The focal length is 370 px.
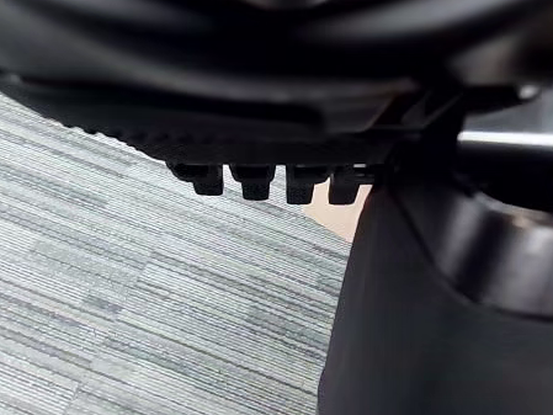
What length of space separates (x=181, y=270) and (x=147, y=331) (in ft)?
0.290

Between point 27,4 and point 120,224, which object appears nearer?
point 27,4

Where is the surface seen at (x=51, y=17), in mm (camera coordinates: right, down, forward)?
(-26, -22, 44)

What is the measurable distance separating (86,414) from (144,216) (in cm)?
25.3

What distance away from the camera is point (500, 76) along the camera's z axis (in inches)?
1.83

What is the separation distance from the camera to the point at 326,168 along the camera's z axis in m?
0.094

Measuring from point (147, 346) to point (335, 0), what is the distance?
49.0cm

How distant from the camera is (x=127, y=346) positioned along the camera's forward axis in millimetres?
455

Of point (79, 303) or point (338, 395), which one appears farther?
point (79, 303)

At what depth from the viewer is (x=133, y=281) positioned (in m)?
0.489

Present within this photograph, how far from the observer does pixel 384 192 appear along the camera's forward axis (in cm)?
6.4

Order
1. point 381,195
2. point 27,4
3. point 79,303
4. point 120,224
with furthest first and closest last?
point 120,224 > point 79,303 > point 381,195 > point 27,4

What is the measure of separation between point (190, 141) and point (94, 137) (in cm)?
57.3

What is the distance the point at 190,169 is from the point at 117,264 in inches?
17.50

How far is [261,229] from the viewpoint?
53.7cm

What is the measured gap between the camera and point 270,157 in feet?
0.258

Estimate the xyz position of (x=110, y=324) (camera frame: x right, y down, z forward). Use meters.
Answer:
(-0.210, 0.148, 0.463)

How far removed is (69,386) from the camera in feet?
1.410

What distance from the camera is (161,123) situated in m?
0.058

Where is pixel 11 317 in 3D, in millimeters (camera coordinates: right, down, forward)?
(-327, 136, 455)

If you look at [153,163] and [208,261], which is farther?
[153,163]

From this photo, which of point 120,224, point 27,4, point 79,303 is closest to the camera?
point 27,4

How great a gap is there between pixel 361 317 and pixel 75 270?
51.1cm
